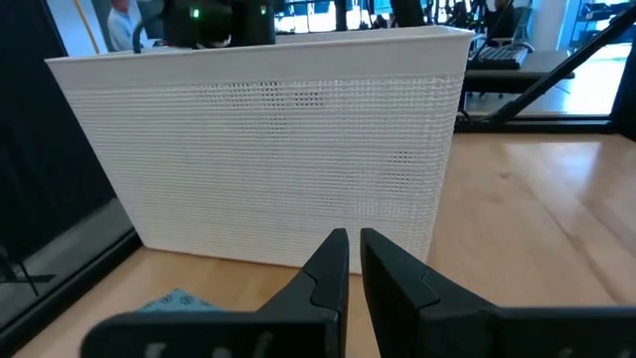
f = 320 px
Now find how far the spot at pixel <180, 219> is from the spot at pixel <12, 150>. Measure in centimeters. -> 201.9 centimeters.
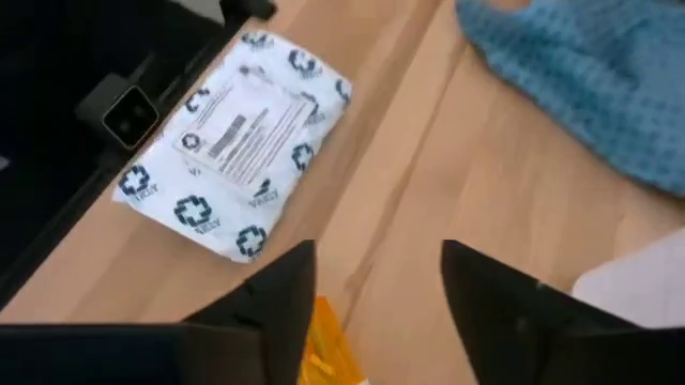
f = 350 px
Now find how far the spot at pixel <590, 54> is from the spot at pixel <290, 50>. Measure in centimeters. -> 30.5 centimeters.
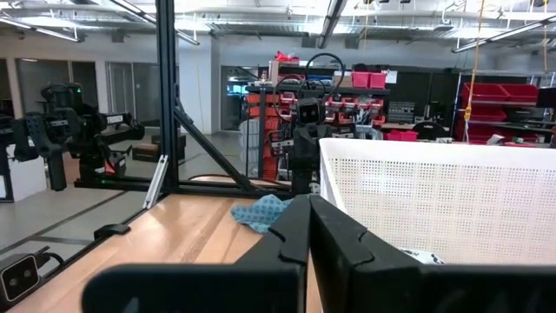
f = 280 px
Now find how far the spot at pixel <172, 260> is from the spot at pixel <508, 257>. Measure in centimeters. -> 49.9 centimeters.
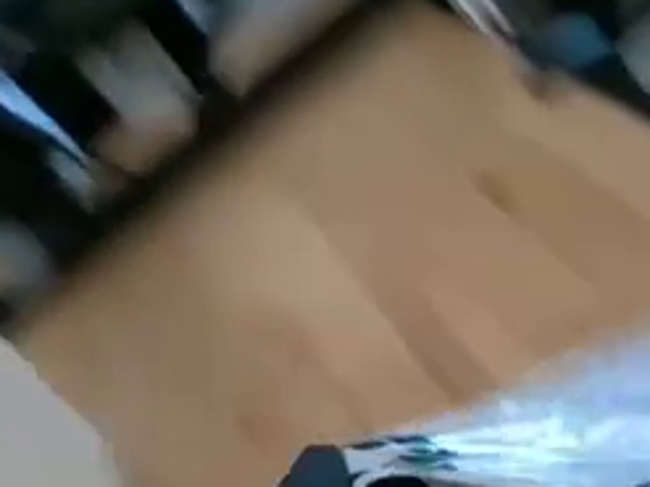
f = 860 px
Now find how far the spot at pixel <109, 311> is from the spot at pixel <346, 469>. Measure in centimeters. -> 59.9 centimeters.
